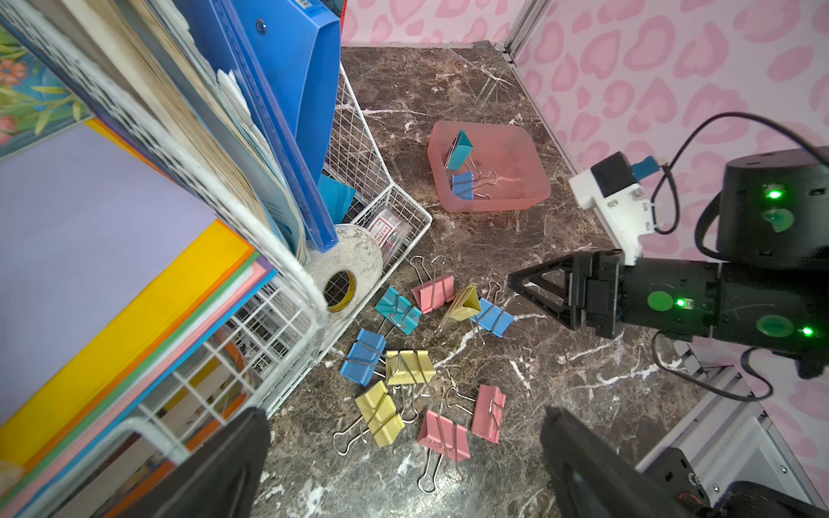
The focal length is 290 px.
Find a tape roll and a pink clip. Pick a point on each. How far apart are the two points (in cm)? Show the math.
Tape roll: at (361, 263), depth ≈ 29.3 cm
Pink clip: at (444, 439), depth ≈ 30.3 cm
Offset in the image plane ≈ 19.3 cm
Depth offset = 30.3 − 29.3 = 1.0 cm
Total distance = √(offset in the image plane² + depth offset²) = √(19.3² + 1.0²) = 19.3 cm
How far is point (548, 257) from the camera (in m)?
0.456
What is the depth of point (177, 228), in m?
0.119
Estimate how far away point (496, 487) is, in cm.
31.7
